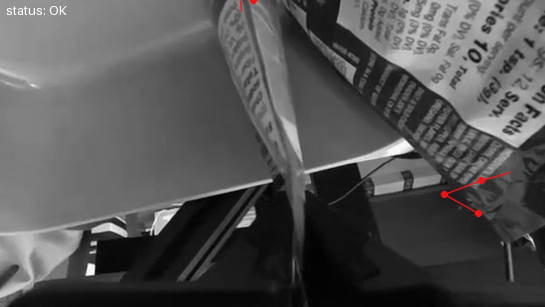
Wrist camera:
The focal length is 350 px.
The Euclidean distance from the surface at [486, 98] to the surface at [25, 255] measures 94.6 cm.
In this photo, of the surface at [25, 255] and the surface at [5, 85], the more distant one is the surface at [25, 255].
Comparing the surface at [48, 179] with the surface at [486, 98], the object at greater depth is the surface at [48, 179].
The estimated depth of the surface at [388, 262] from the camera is 6.4 cm.
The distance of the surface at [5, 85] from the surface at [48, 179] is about 5.4 cm.
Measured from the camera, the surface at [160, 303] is 3.4 cm away.
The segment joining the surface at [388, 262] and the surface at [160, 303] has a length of 4.4 cm.
